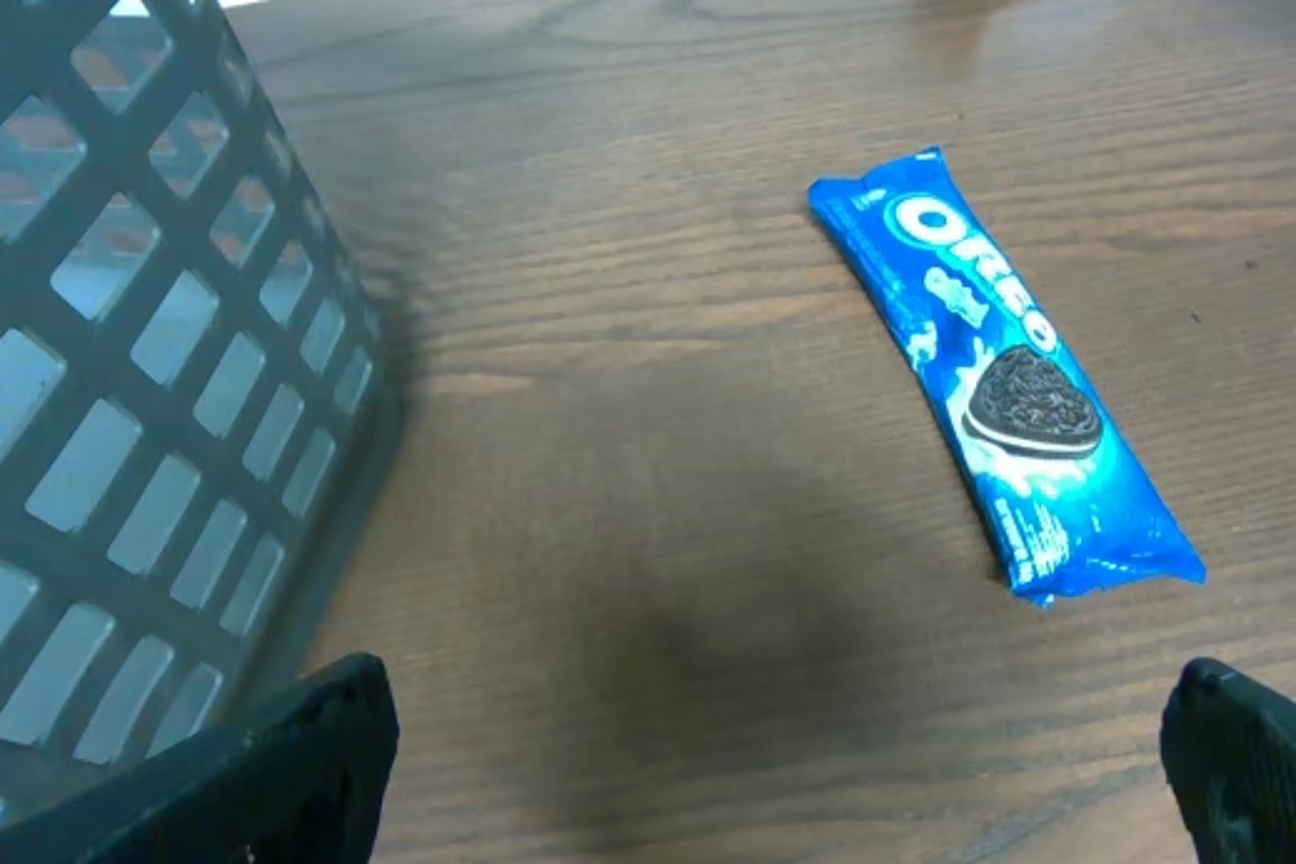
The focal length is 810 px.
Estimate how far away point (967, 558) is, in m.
0.264
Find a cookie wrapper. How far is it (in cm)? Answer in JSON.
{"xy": [1084, 535], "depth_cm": 24.1}
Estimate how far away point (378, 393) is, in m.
0.280
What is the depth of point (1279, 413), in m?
0.285
